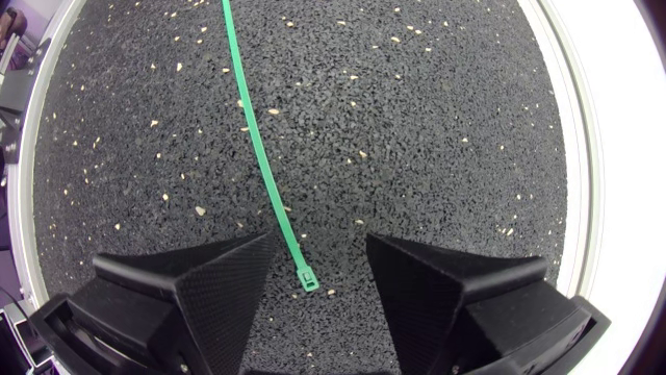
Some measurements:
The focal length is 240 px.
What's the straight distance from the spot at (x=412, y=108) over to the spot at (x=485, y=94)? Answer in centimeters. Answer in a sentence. In the real scene, the spot at (x=412, y=108) and the spot at (x=485, y=94) are separated by 7 centimeters, point to point.
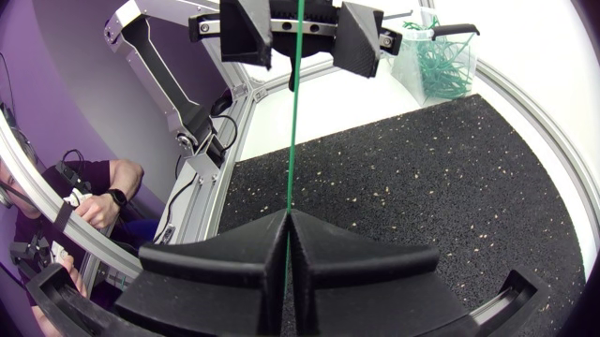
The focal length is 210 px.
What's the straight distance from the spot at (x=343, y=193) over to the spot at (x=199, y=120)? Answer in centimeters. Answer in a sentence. In the real scene, the spot at (x=343, y=193) and the spot at (x=199, y=120) are separated by 30 centimeters, point to point.
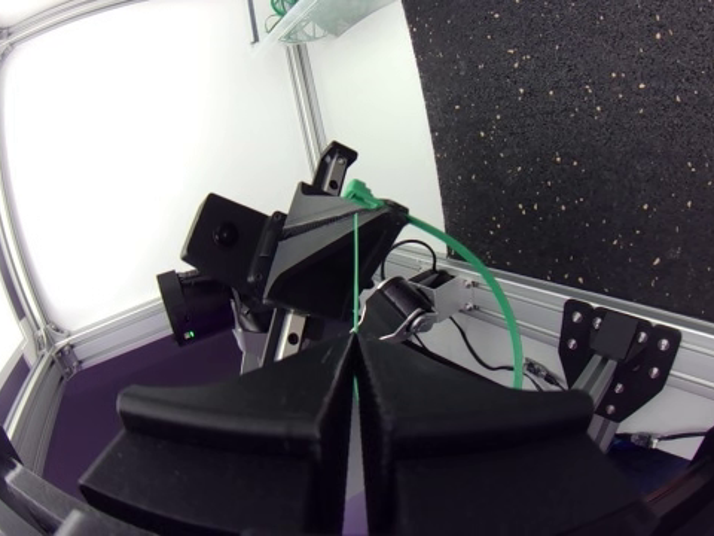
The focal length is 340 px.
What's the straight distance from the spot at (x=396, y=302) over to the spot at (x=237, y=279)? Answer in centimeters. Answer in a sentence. In the real scene, the spot at (x=396, y=302) and the spot at (x=237, y=279) are separated by 27 centimeters, point to point.
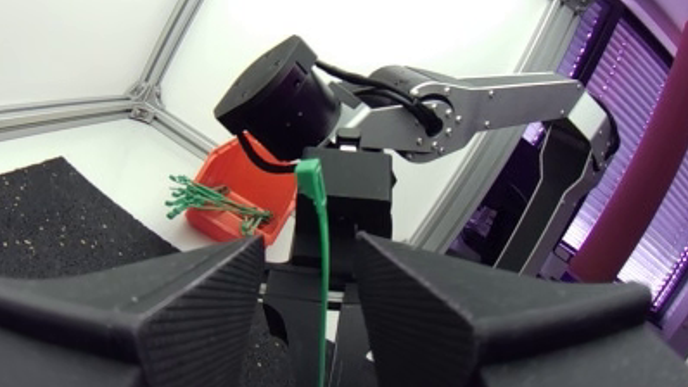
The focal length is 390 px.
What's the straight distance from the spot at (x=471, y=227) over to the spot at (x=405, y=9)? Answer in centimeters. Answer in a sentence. In the real scene, the spot at (x=471, y=227) and the spot at (x=405, y=9) are separated by 107 centimeters, point to point.
